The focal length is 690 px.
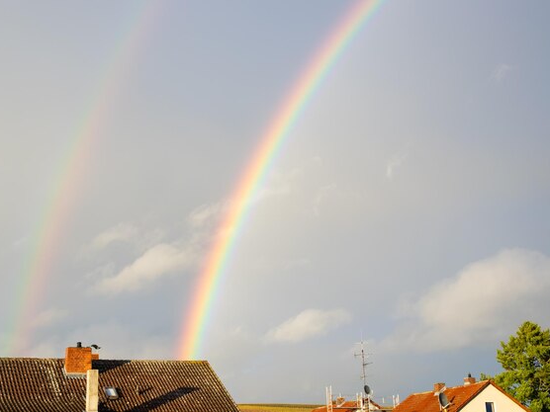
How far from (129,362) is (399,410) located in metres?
25.6

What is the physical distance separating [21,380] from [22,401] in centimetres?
229

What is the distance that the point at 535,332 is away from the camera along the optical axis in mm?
58570

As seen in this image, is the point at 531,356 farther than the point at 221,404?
Yes

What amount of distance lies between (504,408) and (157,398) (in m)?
26.7

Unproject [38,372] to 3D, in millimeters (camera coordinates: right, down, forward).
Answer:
(-13909, 9808, 40544)

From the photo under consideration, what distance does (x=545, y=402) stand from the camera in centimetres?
5685

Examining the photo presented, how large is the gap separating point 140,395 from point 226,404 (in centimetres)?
506

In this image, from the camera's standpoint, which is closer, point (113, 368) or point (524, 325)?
point (113, 368)

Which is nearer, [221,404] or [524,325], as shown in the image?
[221,404]

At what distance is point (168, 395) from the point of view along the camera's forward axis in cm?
4077

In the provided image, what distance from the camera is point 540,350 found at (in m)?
57.9

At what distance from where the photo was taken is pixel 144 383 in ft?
137

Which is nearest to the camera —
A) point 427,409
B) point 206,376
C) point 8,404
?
point 8,404

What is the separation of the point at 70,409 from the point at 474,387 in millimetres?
29756

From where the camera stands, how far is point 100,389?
40.1m

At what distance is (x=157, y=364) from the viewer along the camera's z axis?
44689mm

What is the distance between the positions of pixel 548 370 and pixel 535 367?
1.05 m

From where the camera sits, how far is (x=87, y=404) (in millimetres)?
36159

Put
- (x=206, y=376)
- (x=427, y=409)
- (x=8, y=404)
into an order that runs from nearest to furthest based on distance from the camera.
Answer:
1. (x=8, y=404)
2. (x=206, y=376)
3. (x=427, y=409)

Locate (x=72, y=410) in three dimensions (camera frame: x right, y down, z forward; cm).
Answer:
(-1085, 1097, 3705)

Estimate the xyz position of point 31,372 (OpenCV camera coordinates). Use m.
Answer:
(-14.27, 9.78, 40.41)

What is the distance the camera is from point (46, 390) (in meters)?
38.9
